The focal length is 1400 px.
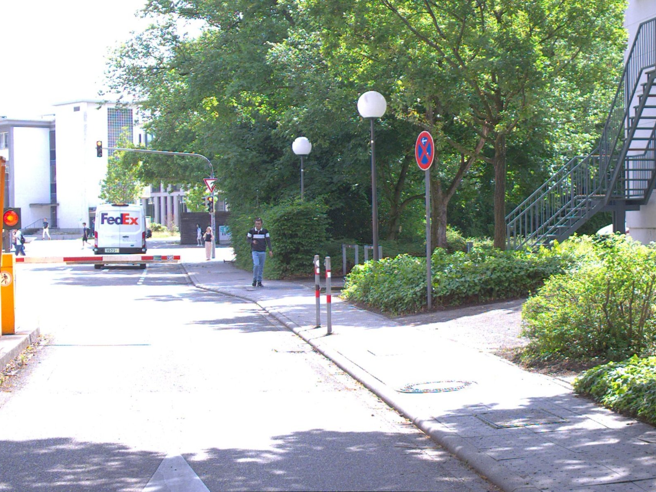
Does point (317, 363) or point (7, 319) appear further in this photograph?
point (317, 363)

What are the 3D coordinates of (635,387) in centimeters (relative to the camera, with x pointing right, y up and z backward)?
(233, -107, -1067)

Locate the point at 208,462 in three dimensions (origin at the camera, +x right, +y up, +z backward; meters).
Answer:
(-0.75, -1.35, -8.78)

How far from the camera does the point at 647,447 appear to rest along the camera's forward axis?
29.5 feet

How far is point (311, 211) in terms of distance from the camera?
38276mm

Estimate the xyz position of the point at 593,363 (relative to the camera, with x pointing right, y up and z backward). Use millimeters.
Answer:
(2503, -1101, -13249)

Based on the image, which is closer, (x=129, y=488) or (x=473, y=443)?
(x=129, y=488)

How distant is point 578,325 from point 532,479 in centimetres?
544

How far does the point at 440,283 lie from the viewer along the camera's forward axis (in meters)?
21.7

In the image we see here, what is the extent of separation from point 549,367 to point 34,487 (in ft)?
21.2

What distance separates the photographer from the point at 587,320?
13.2 m

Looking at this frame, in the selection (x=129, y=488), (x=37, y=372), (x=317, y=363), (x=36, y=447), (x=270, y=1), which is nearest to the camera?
(x=129, y=488)

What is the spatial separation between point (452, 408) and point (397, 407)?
0.63 meters

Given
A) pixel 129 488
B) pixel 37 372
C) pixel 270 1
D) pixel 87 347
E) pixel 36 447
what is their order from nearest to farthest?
1. pixel 129 488
2. pixel 36 447
3. pixel 37 372
4. pixel 87 347
5. pixel 270 1

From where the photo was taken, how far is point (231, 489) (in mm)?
7988

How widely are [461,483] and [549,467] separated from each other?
0.54 m

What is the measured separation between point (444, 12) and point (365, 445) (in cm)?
1641

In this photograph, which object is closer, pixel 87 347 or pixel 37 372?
pixel 37 372

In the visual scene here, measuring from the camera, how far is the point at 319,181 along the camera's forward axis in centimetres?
4399

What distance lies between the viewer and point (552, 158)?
39859 millimetres

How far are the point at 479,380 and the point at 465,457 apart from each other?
3953 millimetres

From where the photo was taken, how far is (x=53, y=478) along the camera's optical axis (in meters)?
8.27

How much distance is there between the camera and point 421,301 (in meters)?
21.7
